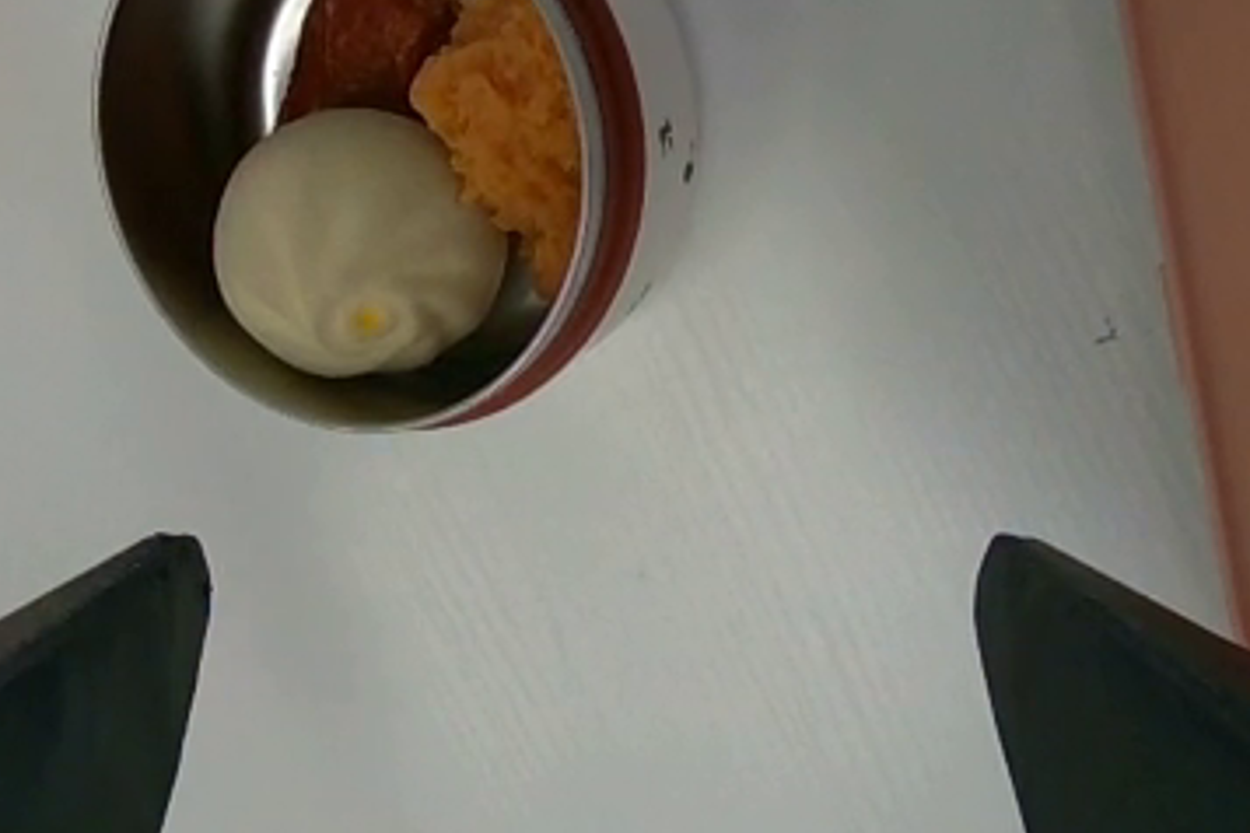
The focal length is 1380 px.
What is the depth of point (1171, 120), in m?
0.245
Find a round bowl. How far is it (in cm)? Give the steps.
Location: (204, 29)
Edge pixels: (99, 131), (695, 131)
Span in the image = 695 - 99 = 596 px
True span ~ 12.0 cm
Distance from the camera = focal length * true span / span in the image = 1380 * 12.0 / 596 = 27.8 cm
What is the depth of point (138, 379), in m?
0.363
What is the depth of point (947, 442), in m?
0.284
